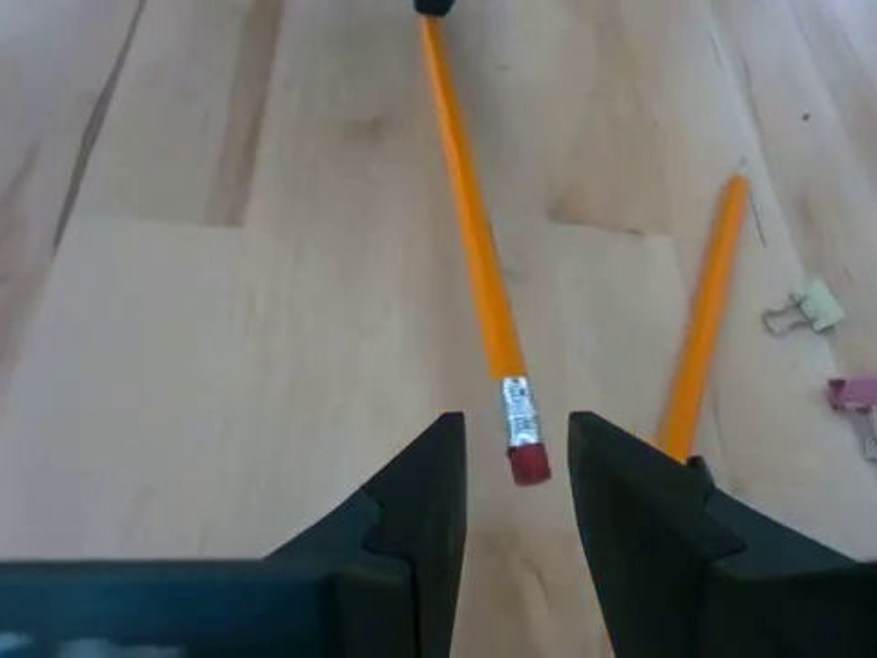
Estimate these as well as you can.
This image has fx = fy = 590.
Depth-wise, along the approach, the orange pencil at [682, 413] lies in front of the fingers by 5 centimetres.
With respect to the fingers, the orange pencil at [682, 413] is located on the right.
